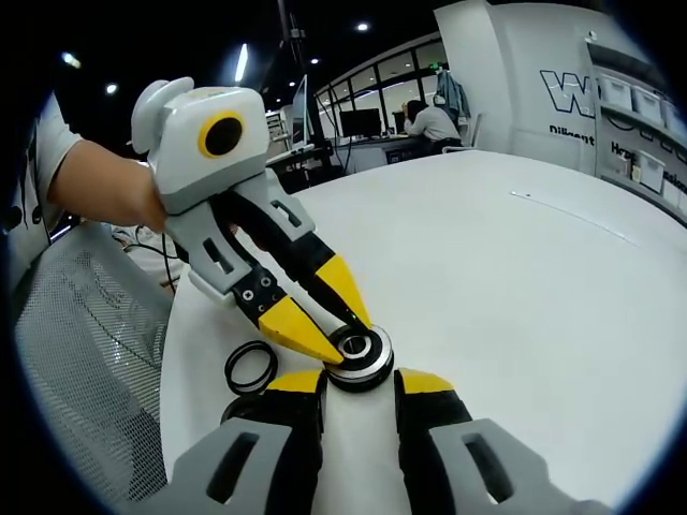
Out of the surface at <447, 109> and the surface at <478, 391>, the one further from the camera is the surface at <447, 109>.
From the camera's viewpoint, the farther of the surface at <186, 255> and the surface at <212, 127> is the surface at <186, 255>.
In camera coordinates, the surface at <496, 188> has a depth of 37.0 cm.
